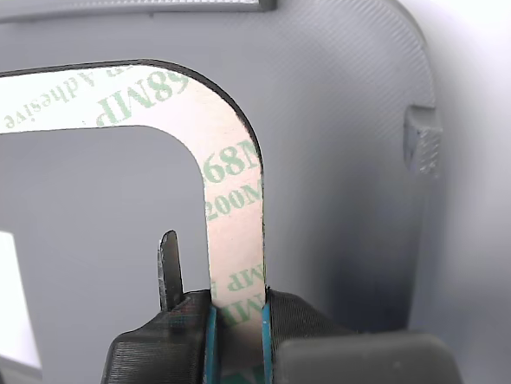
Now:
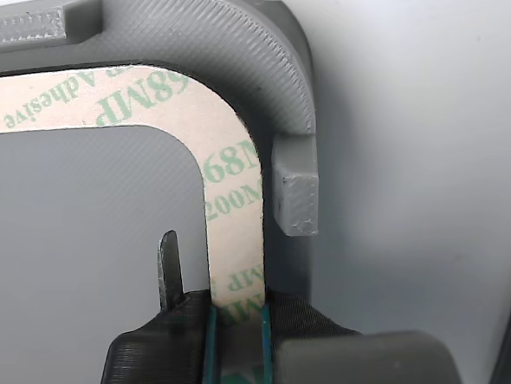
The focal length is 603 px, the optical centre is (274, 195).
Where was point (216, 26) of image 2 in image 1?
[368, 15]
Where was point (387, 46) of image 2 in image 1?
[489, 57]
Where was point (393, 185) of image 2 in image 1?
[487, 177]
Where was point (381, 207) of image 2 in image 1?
[476, 196]
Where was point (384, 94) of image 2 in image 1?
[485, 98]
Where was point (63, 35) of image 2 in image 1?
[256, 2]
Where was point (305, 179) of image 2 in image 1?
[433, 132]
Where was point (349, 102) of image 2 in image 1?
[456, 102]
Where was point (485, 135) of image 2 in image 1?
out of view
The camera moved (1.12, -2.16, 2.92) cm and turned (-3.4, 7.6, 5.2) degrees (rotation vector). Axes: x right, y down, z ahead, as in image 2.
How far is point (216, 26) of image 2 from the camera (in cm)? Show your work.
Match in image 1: (368, 15)
Lens distortion: too large to triangulate
Depth by eye: about 11.2 cm
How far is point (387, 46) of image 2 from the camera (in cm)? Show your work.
Match in image 1: (489, 57)
Lens distortion: too large to triangulate
Depth by eye: about 16.5 cm
